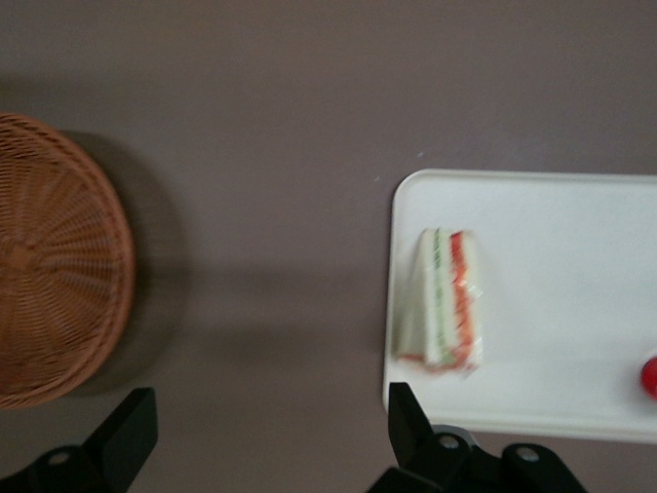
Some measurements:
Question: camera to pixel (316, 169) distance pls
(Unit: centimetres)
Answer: 41.8 centimetres

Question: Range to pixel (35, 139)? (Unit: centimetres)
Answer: 37.9 centimetres

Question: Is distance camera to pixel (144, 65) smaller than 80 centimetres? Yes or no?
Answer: yes

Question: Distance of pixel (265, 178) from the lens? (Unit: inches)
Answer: 16.6 inches

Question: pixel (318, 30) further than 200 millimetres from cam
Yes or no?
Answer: yes

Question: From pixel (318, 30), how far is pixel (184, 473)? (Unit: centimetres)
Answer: 50.6 centimetres

